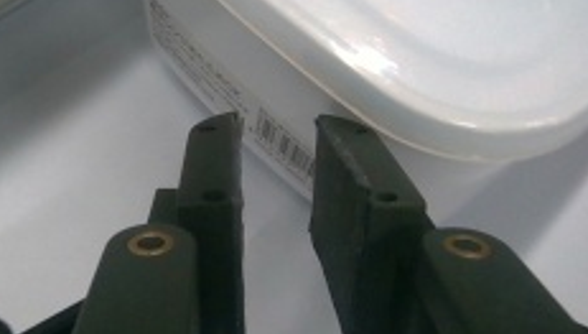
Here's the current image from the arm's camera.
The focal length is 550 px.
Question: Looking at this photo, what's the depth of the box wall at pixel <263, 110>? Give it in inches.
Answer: Looks like 4.7 inches.

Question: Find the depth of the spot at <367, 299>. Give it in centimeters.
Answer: About 8.2 centimeters.

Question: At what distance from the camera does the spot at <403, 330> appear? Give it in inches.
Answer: It's roughly 3.3 inches from the lens.

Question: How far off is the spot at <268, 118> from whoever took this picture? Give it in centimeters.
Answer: It's about 12.1 centimeters away.

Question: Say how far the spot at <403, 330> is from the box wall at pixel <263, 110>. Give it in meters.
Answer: roughly 0.056 meters

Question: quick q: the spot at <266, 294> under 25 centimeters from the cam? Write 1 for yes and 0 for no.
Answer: 1

